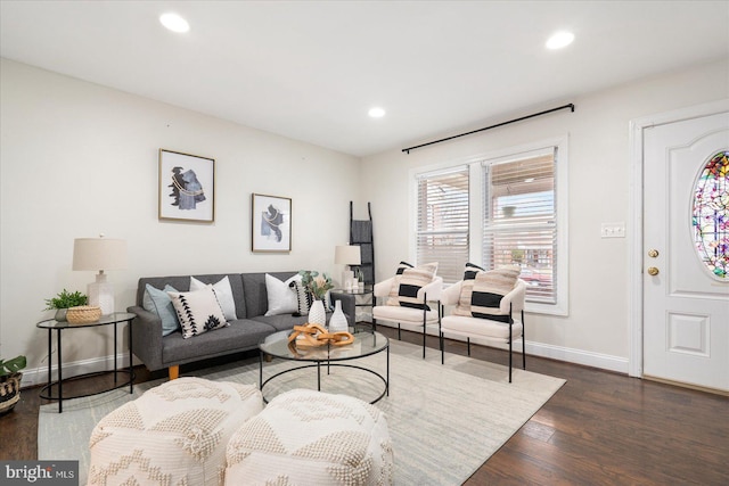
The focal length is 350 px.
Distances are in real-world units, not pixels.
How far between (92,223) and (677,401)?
4.85 m

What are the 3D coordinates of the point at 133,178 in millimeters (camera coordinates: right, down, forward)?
(-2158, -607, 3318)

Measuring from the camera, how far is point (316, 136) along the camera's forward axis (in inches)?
179

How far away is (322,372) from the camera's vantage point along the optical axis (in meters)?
3.13

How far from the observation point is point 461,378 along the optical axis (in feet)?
9.96

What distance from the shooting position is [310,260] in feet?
15.7

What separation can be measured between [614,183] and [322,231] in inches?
132

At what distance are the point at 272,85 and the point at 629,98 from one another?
125 inches

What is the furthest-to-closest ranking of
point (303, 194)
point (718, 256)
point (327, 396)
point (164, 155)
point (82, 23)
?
point (303, 194), point (164, 155), point (718, 256), point (82, 23), point (327, 396)

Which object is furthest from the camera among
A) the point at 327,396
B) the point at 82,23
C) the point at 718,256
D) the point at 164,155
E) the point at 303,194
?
the point at 303,194

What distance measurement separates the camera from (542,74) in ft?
9.81

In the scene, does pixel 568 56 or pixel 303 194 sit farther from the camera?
pixel 303 194

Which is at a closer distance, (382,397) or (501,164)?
(382,397)

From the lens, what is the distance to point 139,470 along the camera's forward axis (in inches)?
53.9

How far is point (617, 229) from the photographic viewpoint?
3.18 m

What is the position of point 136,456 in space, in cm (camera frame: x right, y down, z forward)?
(-89, 84, 139)

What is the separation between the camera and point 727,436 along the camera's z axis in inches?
82.3

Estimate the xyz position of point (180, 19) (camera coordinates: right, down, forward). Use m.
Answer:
(-1.18, -1.43, 2.27)

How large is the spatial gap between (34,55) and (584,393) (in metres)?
4.91

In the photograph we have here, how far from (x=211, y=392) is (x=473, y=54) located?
2838mm

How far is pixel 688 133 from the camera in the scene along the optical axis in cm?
286

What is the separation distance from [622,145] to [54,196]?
4868mm

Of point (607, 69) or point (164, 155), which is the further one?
point (164, 155)
